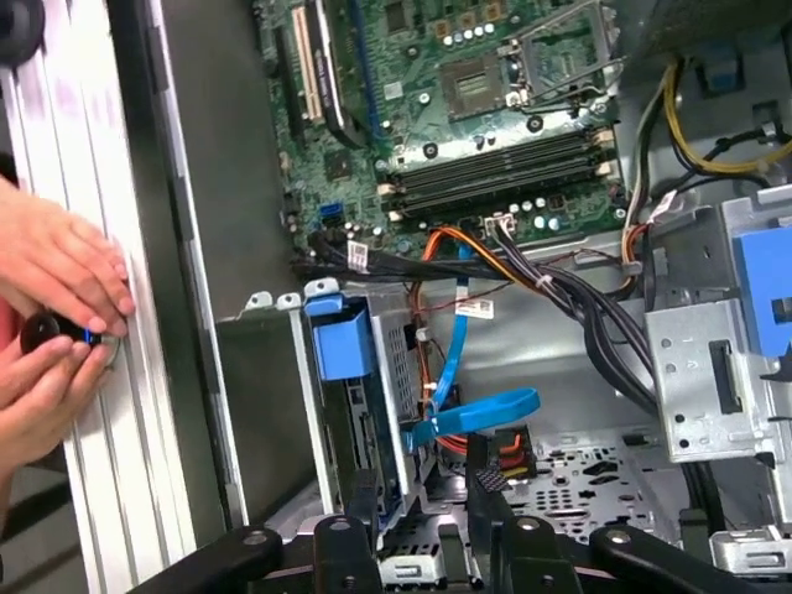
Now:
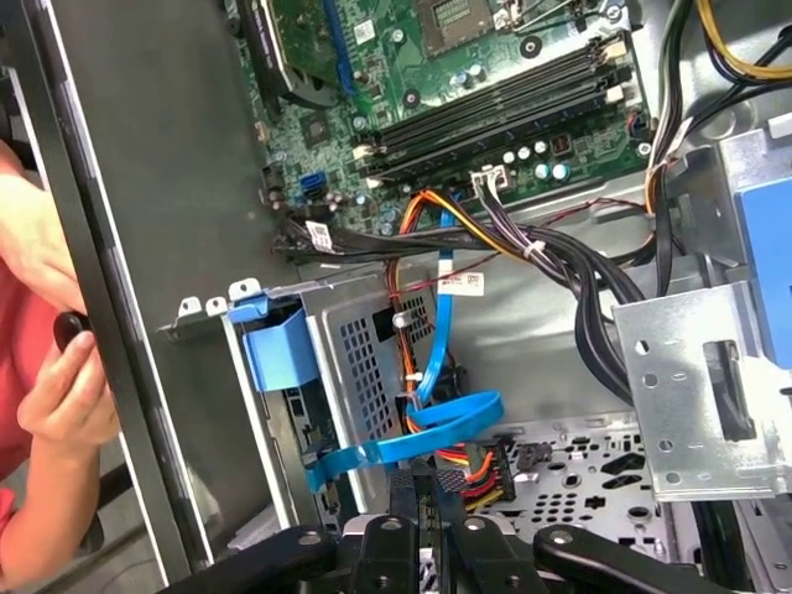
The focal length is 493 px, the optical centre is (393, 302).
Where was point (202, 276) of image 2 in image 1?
[241, 281]
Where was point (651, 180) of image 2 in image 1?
[629, 236]
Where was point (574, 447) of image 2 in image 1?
[553, 458]
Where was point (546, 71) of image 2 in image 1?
[548, 144]
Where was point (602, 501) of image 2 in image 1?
[592, 493]
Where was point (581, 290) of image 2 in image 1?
[585, 315]
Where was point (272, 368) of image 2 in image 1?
[340, 358]
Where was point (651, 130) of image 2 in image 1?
[626, 200]
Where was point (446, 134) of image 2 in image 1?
[459, 183]
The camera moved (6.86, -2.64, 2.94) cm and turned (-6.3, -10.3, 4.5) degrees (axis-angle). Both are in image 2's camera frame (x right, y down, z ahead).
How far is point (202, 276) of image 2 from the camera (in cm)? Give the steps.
Match in image 1: (241, 281)
Lens distortion: small
Corrected for the turn = (241, 281) rotated by (6.3, 10.3, -4.5) degrees = (330, 236)
Parallax in x = 330 - 202 = 128 px
Pixels from centre = 330 - 393 = -63 px
Depth = (focal length * move right - pixels from centre * move ahead) / parallax = (493 * 6.86 - (-63) * 2.94) / 128 = (3381.98 - (-185.22)) / 128 = 3567.2 / 128 = 27.9 cm
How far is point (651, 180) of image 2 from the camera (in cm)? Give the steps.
Match in image 1: (629, 236)
Lens distortion: small
Corrected for the turn = (629, 236) rotated by (6.3, 10.3, -4.5) degrees = (748, 144)
Parallax in x = 748 - 651 = 97 px
Pixels from centre = 748 - 393 = 355 px
Depth = (focal length * move right - pixels from centre * move ahead) / parallax = (493 * 6.86 - 355 * 2.94) / 97 = (3381.98 - 1043.7) / 97 = 2338.28 / 97 = 24.1 cm
